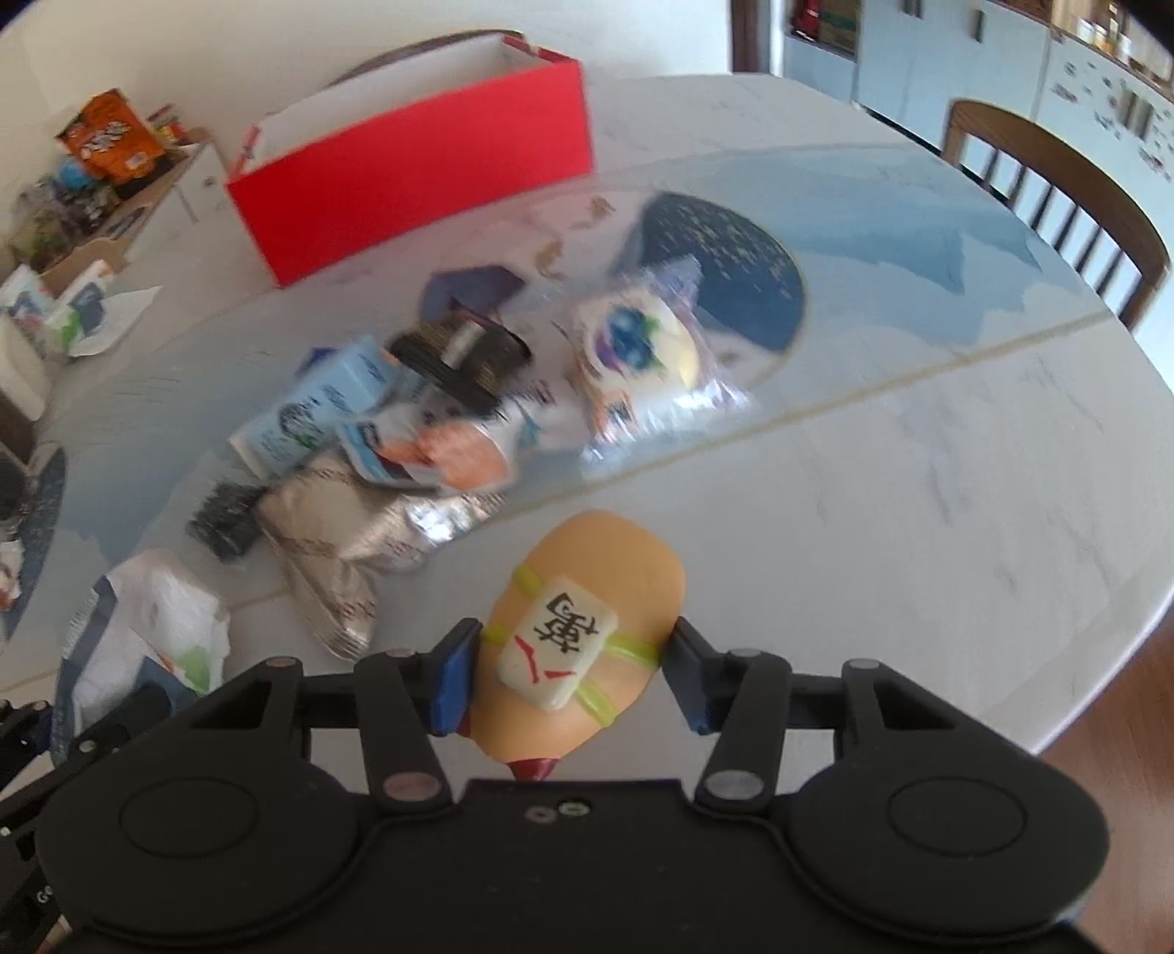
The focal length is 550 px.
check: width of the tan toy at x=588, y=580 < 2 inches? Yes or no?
yes
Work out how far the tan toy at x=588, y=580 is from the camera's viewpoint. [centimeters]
12.2 centimeters
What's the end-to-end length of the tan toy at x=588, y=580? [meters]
0.065 meters
